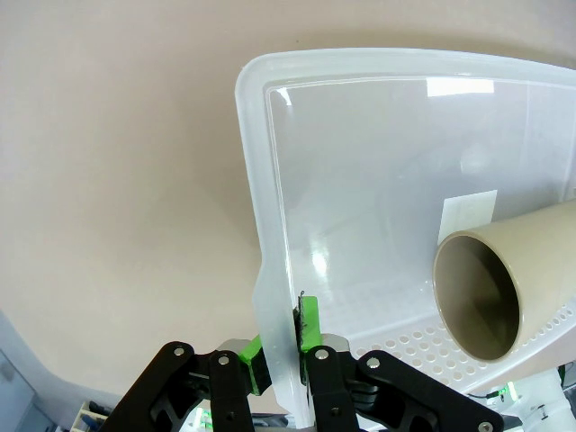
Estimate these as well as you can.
### What's the camera's distance to point (476, 41)?
approximately 17.0 cm

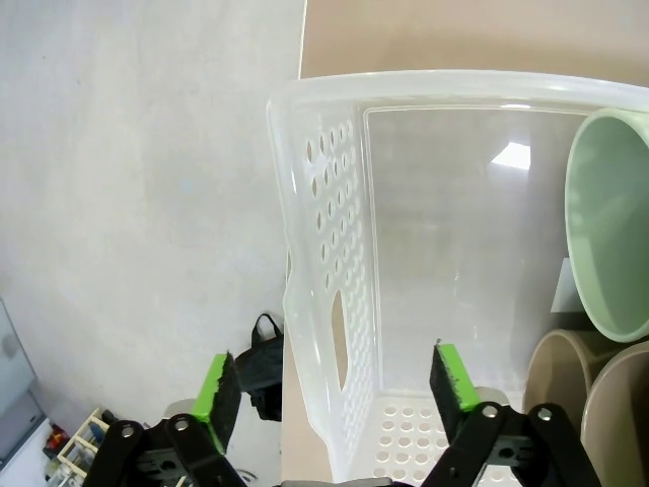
### What's the camera's distance to point (58, 213)?
approximately 148.1 cm

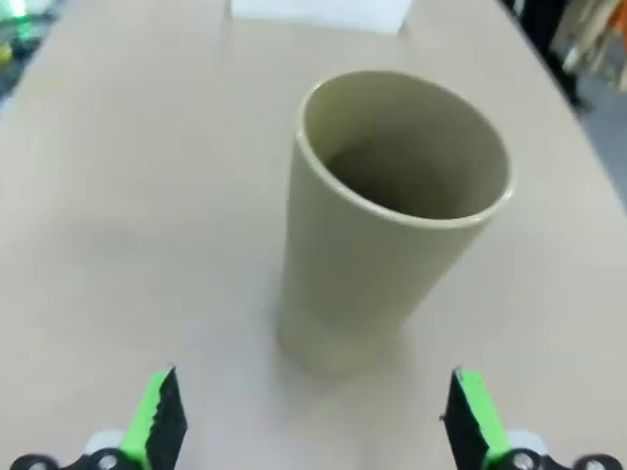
### What's the camera's distance to the cup at (399, 242)?
approximately 16.2 cm

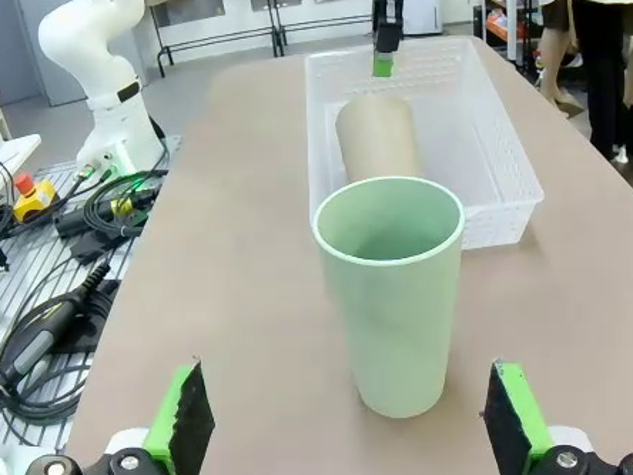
### What's the camera's distance to the green cup at (389, 295)?
approximately 27.2 cm

